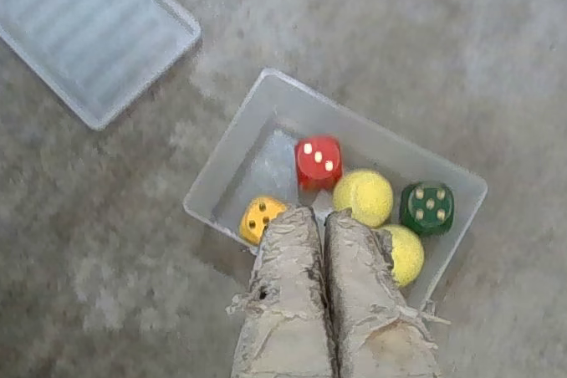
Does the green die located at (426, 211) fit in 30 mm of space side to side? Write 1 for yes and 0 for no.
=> 0
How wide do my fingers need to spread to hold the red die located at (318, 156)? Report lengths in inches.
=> 1.9 in
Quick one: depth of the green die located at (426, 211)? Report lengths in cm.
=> 55.7 cm
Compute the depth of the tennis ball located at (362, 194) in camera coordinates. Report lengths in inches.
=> 22.0 in
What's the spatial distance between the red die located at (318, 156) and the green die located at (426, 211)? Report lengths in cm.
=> 12.7 cm
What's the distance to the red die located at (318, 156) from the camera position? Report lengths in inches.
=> 22.6 in
